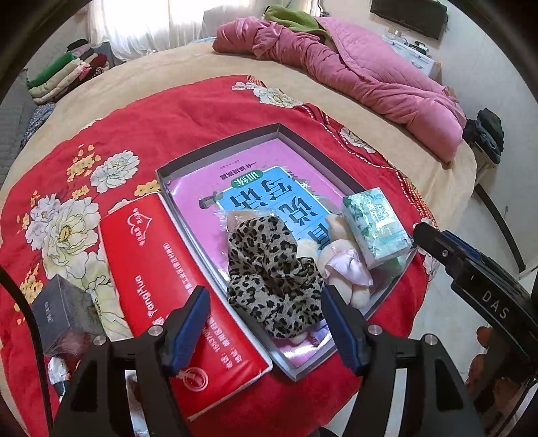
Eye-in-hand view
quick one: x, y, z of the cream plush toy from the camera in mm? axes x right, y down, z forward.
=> (68, 29, 181)
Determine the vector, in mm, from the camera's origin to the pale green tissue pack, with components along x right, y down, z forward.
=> (105, -9, 181)
